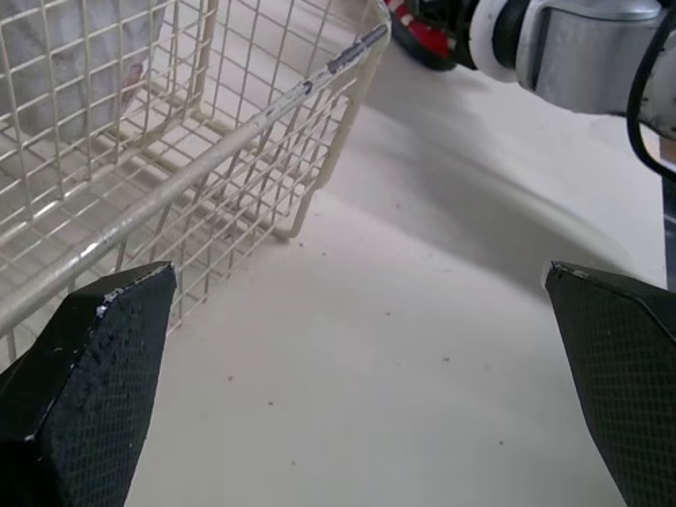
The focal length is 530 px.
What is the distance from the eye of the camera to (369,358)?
0.197m

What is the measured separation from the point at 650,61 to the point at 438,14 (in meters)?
0.115

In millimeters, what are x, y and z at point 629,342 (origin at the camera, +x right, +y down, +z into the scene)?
(41, 12, 76)

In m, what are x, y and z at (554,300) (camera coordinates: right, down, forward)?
(0.040, 0.009, 0.101)

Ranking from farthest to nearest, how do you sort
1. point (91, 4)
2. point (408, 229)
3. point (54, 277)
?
1. point (408, 229)
2. point (91, 4)
3. point (54, 277)

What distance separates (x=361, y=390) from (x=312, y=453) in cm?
3.0

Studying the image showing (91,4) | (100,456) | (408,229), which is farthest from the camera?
(408,229)

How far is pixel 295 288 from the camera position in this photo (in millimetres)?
206

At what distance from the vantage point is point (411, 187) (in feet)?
0.877

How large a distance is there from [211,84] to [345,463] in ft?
0.614

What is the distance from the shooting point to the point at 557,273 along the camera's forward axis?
10.0 centimetres

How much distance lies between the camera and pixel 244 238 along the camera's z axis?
0.692ft

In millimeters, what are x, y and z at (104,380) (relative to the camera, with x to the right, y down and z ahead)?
(-30, 16, 68)

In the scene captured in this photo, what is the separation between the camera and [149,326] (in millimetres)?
85

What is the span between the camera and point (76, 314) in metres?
0.069

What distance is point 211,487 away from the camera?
15.2 centimetres

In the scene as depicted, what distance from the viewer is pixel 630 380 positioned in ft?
0.248

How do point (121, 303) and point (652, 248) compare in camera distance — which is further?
point (652, 248)

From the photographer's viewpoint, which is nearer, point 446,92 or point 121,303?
point 121,303

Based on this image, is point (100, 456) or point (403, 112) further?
point (403, 112)

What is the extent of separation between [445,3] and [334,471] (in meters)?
0.247

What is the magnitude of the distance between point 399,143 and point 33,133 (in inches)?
6.93

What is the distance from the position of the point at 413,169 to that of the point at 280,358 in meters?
0.135
